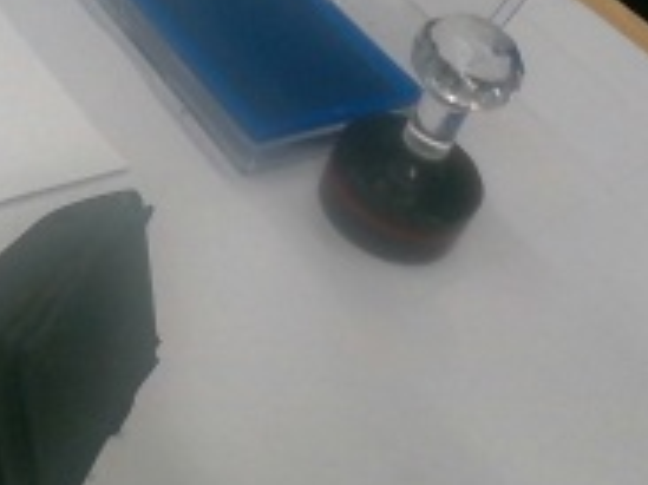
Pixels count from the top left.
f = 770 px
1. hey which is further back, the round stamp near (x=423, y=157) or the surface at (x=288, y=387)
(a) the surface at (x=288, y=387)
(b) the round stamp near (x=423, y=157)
b
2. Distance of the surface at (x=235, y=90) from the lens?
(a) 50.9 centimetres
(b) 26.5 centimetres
b
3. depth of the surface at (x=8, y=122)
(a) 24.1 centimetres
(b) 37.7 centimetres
a
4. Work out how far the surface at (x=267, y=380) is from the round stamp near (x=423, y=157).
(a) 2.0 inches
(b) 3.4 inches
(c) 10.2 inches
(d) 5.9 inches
b
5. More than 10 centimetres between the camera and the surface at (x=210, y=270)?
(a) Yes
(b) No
a
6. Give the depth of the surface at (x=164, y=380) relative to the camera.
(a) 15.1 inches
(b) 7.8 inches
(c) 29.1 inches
b
